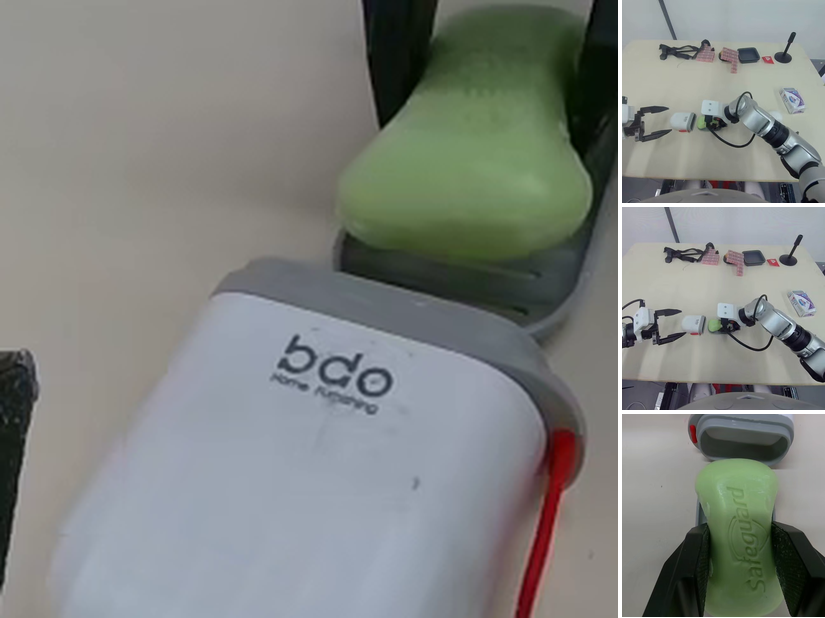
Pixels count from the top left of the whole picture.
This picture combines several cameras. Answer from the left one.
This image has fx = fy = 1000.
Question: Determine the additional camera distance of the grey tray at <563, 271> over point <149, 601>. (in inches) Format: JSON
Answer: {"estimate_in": 2.3}

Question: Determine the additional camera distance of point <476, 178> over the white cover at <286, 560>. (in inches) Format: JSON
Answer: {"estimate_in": 1.8}

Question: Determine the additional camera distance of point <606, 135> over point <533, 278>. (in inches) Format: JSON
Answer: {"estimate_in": 1.2}

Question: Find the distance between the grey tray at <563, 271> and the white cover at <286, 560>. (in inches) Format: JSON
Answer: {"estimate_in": 3.5}

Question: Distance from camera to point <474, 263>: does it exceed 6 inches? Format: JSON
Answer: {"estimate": true}

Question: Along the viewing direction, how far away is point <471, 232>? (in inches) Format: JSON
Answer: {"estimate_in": 7.4}

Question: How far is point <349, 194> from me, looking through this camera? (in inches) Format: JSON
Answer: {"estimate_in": 7.8}

